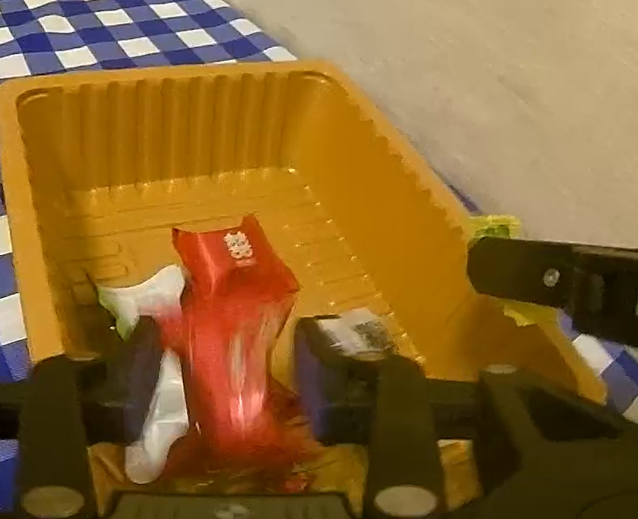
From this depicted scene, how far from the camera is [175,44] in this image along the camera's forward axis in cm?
47.1

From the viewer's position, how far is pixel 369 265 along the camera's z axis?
34.6 centimetres

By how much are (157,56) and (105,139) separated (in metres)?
0.17

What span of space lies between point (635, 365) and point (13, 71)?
1.589ft

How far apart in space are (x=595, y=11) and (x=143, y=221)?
292mm

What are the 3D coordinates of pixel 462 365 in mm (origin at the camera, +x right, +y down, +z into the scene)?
(73, 54, 297)

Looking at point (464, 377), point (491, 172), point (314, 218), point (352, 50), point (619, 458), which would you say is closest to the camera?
point (619, 458)

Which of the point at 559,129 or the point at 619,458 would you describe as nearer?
the point at 619,458

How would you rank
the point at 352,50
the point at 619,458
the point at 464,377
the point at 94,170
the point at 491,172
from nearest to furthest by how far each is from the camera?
the point at 619,458
the point at 464,377
the point at 94,170
the point at 491,172
the point at 352,50

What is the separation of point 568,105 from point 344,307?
0.18 m

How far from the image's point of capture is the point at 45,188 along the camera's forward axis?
0.904ft

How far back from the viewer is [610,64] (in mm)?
312

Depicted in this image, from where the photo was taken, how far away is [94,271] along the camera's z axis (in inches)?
11.61

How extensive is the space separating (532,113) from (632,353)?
171mm

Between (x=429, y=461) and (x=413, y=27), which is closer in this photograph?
(x=429, y=461)

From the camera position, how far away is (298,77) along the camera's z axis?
362 mm

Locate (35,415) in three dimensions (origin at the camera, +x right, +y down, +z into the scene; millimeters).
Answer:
(-39, 23, 77)

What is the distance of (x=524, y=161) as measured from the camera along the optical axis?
0.38 meters

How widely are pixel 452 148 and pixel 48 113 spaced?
0.902 ft

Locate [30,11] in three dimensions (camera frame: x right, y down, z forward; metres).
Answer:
(-0.253, -0.217, 0.457)

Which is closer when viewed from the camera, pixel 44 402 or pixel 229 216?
pixel 44 402

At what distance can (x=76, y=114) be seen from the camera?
0.30m

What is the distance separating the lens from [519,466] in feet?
0.24
